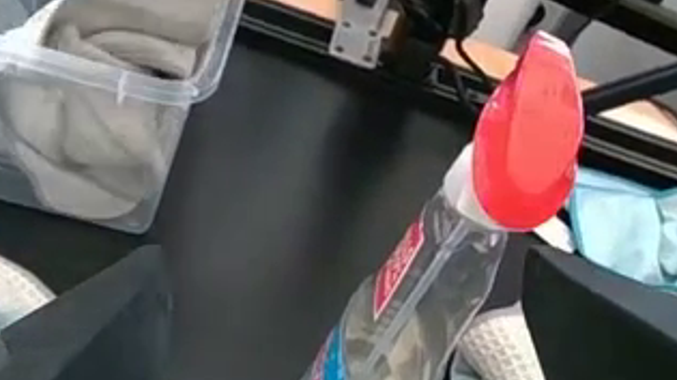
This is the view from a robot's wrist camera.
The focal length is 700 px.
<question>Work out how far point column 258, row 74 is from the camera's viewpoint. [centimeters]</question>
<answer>Around 68.7 centimeters.</answer>
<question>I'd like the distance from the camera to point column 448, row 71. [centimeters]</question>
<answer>It's about 73.1 centimeters away.</answer>
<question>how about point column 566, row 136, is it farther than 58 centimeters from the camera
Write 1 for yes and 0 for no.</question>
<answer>0</answer>
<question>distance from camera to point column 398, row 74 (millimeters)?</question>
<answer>Roughly 716 millimeters from the viewpoint.</answer>
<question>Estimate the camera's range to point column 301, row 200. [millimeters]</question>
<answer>The depth is 578 millimeters.</answer>
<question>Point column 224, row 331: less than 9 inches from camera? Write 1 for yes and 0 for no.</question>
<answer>0</answer>
